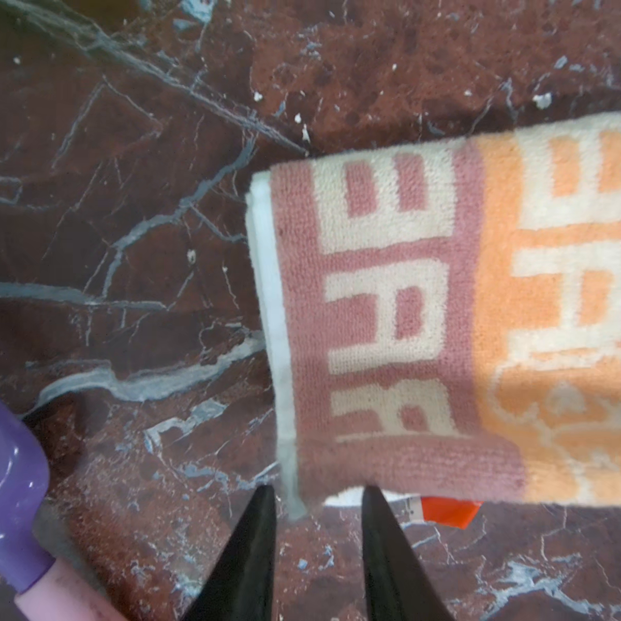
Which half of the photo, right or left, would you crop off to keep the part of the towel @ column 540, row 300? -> left
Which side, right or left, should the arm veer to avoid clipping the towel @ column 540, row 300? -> left
